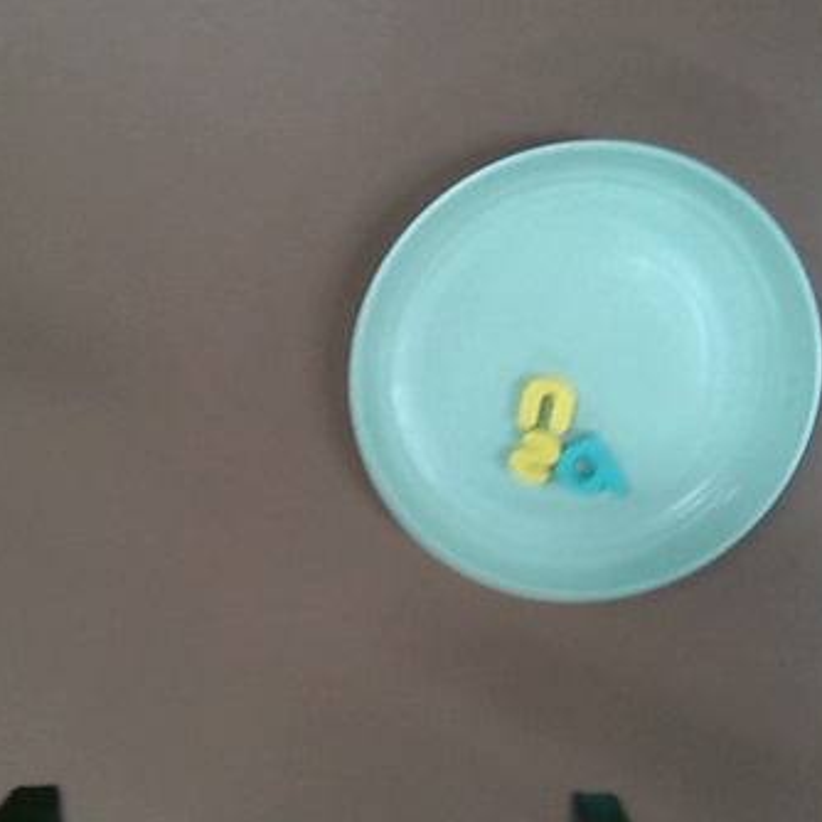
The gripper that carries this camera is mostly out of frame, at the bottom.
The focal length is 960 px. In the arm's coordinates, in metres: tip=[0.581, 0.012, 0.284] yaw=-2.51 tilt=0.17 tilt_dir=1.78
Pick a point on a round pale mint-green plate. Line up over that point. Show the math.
Round pale mint-green plate: at (614, 267)
Spot straight below the gripper: (400, 439)
Gap right in the image: about 0.092 m
Gap up in the image: about 0.075 m
Image right, in the arm's axes = (cos(yaw), sin(yaw)) = (cos(-2.51), sin(-2.51)) = (-0.807, -0.590)
Image up, in the arm's axes = (-sin(yaw), cos(yaw)) = (0.590, -0.807)
Move = gap right * image right + gap up * image up = 0.092 * (-0.807, -0.590) + 0.075 * (0.590, -0.807) = (-0.030, -0.115) m
New position = tip + move = (0.581, 0.012) + (-0.030, -0.115) = (0.551, -0.103) m
Distance to move = sqrt((-0.030)^2 + (-0.115)^2) = 0.119 m
Lined up to begin with (within 0.02 m)? 0.119 >= 0.02, so no
